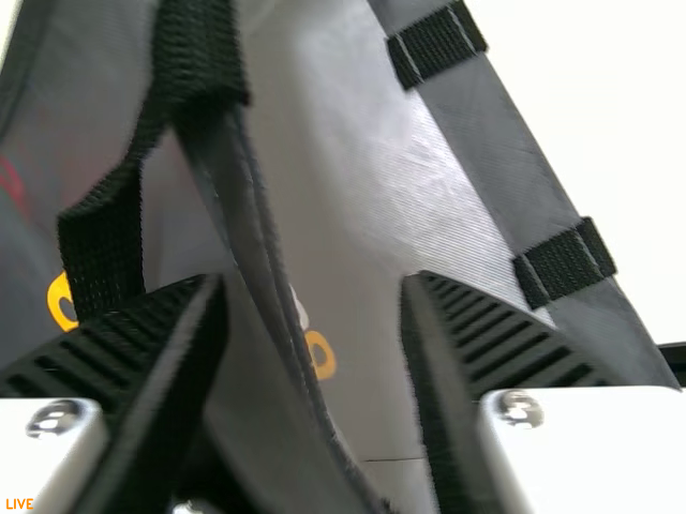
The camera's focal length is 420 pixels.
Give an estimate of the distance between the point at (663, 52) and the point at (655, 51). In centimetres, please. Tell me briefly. Straight line: 0.7 centimeters.
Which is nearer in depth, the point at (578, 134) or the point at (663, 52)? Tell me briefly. Looks like the point at (663, 52).
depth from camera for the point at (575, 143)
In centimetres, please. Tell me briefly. Depth: 46.5 centimeters.
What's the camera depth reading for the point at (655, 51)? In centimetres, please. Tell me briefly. Roughly 39.6 centimeters from the viewpoint.
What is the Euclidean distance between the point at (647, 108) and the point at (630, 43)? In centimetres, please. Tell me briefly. roughly 6.6 centimeters
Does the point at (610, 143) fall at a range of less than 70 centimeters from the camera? Yes.
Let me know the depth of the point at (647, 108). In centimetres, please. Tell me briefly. 40.8 centimeters or so.
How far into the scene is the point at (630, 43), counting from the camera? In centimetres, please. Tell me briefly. Around 40.8 centimeters.
